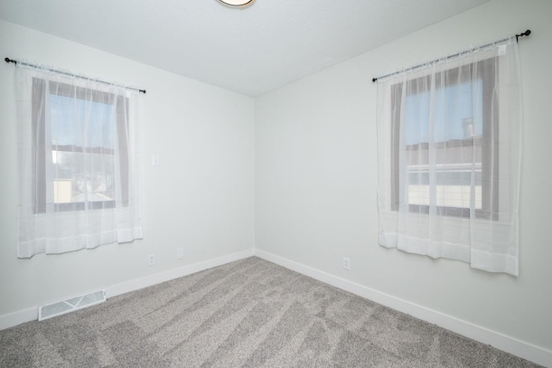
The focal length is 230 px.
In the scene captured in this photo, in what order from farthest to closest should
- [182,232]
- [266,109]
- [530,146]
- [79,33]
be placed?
[266,109], [182,232], [79,33], [530,146]

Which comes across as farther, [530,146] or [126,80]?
[126,80]

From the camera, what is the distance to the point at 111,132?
2455 millimetres

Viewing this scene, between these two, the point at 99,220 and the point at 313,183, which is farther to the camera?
the point at 313,183

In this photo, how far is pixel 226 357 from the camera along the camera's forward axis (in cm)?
166

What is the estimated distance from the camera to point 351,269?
268cm

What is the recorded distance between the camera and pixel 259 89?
3.53 meters

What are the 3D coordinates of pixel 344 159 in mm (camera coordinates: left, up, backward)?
(-790, 284, -2717)

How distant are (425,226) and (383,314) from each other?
2.97 feet

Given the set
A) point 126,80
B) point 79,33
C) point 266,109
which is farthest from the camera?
point 266,109

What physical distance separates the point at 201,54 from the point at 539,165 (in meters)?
3.04

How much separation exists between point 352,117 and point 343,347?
2167 mm

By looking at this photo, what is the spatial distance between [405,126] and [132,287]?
334 cm

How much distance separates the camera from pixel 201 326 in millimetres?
1993

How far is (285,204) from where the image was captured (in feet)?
11.2

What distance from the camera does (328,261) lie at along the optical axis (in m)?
2.90

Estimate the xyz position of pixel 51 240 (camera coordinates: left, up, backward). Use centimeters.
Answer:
(208, -52, -214)

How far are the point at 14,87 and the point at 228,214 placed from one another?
2.58 m

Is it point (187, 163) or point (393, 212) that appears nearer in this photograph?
point (393, 212)

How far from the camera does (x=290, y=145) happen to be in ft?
10.9

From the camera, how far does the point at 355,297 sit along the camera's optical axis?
2.53 meters

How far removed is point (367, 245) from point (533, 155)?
1.47 m

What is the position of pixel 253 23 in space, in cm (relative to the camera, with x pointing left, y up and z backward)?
(20, 140, -202)
